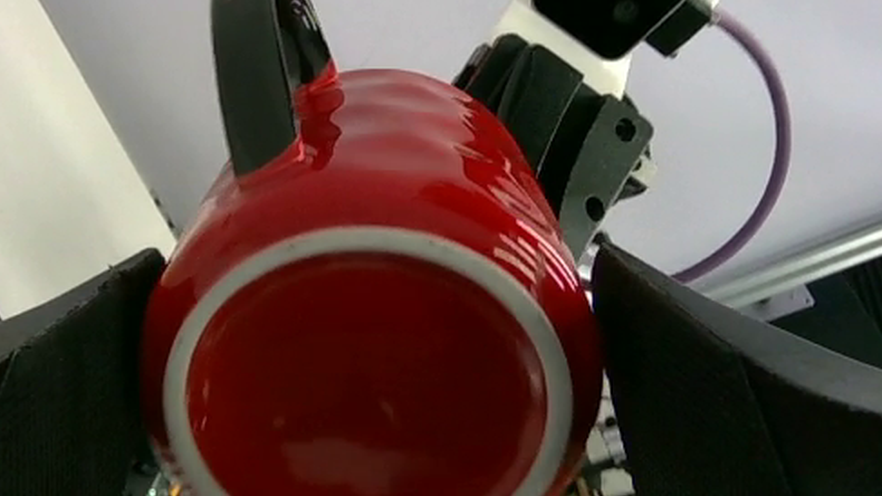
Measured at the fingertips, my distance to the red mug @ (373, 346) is 3.6 cm.
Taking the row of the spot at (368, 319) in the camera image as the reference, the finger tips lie above it.
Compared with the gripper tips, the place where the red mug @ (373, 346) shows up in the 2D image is lower.
